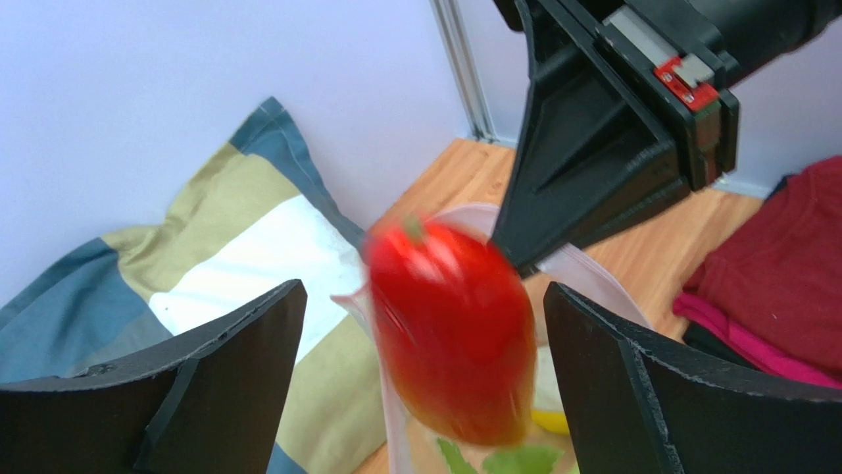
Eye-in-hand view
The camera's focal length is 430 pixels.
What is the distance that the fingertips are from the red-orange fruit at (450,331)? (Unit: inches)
0.6 in
